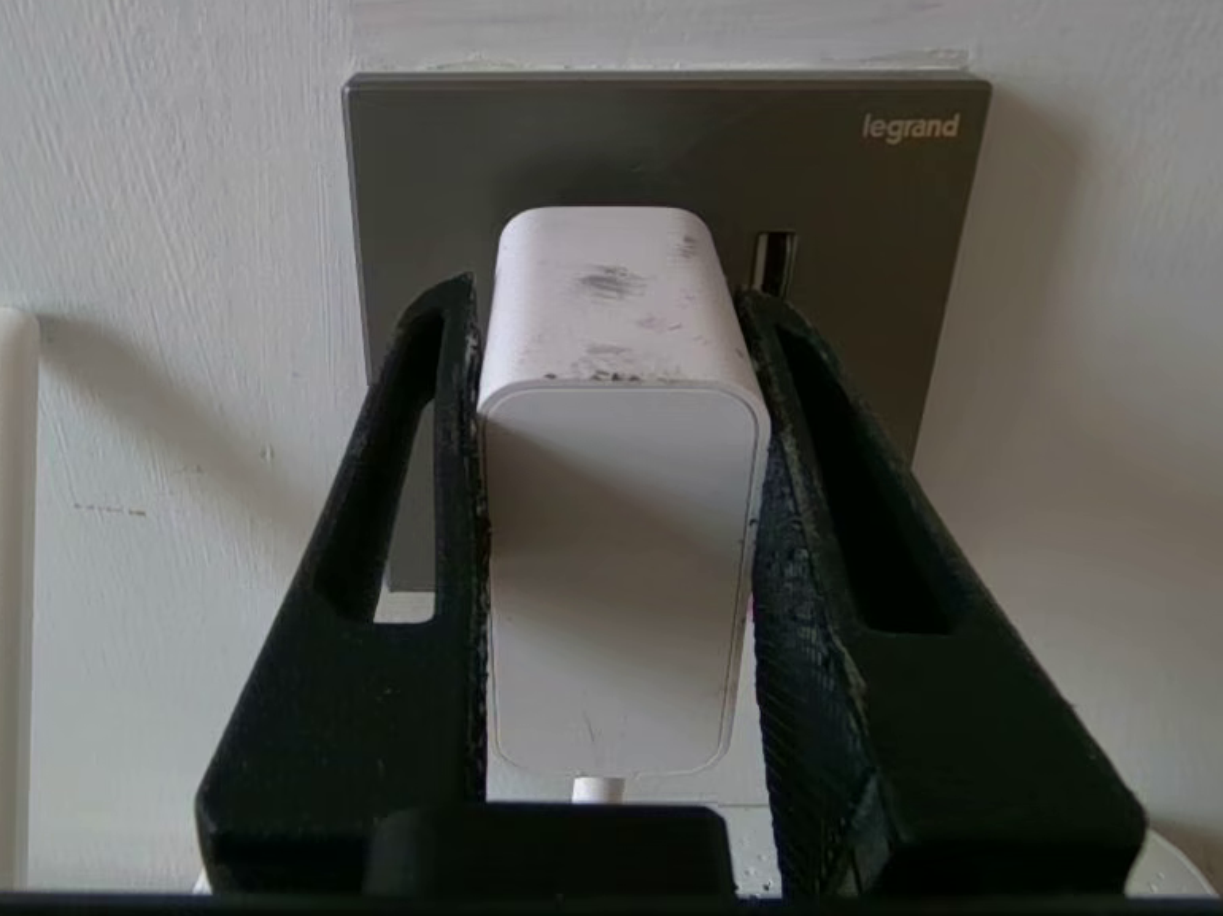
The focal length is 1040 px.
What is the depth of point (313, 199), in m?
0.15
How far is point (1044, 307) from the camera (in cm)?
15.3
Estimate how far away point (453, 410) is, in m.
0.11
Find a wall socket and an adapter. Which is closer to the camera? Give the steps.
Wall socket: at (864, 191), depth ≈ 13.8 cm
Adapter: at (610, 477), depth ≈ 10.5 cm
Depths: 10.5 < 13.8
Answer: adapter
